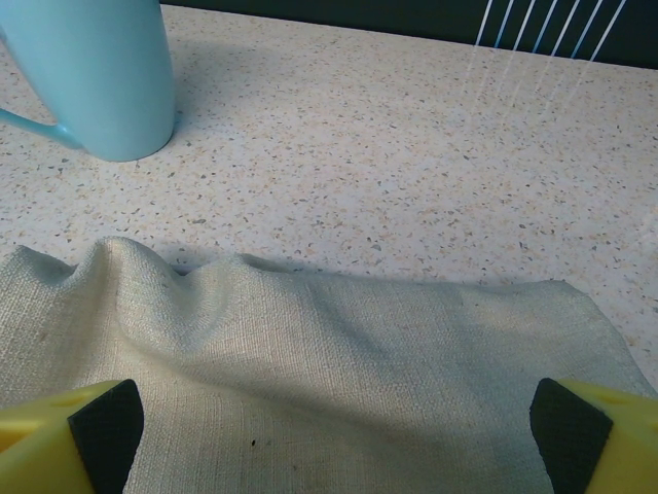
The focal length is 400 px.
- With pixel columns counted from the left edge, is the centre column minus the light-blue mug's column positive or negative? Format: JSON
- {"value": "positive"}
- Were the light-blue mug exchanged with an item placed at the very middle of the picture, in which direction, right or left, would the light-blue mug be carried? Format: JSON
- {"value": "right"}
